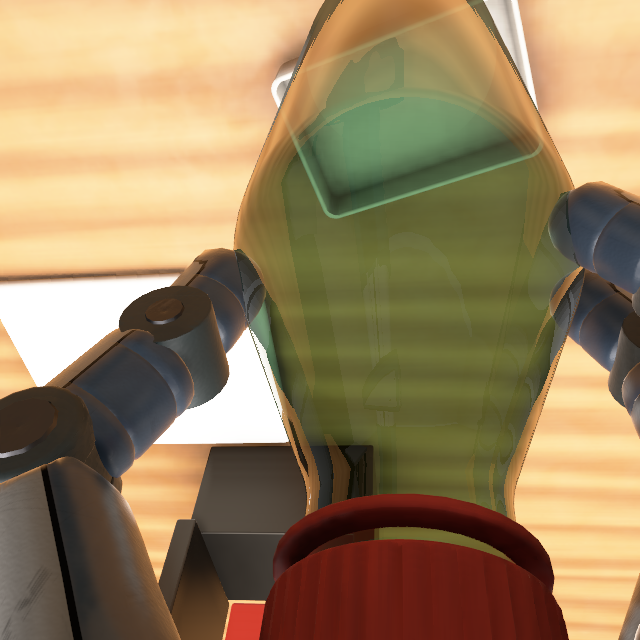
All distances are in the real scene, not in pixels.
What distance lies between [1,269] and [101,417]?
16.89 inches

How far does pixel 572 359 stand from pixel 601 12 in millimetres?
246

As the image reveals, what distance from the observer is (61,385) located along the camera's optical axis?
8.9 centimetres

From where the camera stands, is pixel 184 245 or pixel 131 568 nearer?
pixel 131 568

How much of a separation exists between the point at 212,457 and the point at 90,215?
0.245 meters

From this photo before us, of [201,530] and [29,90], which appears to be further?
[201,530]

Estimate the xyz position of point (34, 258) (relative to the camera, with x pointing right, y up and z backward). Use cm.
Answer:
(-20.9, 4.5, -44.9)

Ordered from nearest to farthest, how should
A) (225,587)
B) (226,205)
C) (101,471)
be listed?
(101,471), (226,205), (225,587)

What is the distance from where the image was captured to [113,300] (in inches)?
17.72

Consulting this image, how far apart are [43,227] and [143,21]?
0.546ft

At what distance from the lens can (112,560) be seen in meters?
0.067

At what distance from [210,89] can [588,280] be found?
0.302 meters

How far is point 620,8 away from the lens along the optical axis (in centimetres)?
31.9

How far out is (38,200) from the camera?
418mm

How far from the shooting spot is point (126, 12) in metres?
0.339

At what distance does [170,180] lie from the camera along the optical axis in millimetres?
401

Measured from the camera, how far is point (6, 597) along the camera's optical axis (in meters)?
0.063

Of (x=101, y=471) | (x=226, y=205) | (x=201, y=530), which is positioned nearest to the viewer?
(x=101, y=471)

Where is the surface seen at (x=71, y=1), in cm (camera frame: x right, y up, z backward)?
(-13.7, 17.5, -33.8)

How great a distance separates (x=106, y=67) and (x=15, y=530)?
349 mm

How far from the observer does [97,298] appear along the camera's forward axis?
0.450 meters

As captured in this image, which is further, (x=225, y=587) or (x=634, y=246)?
(x=225, y=587)

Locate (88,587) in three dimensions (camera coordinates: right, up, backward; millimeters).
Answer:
(-24, -27, -63)
